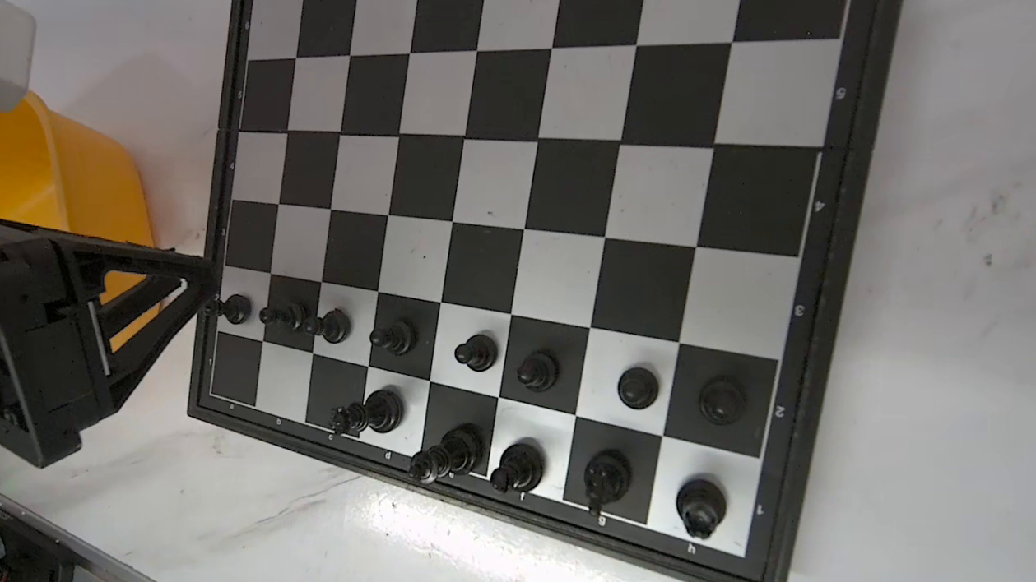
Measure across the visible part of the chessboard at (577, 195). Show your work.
Real size ≈ 31.6 cm
Edge pixels: (219, 126), (852, 249)
Size in the image = √((852 - 219)² + (249 - 126)²) = 645 px
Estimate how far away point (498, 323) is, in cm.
25.0
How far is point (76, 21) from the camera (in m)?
0.406
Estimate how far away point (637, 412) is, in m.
0.226
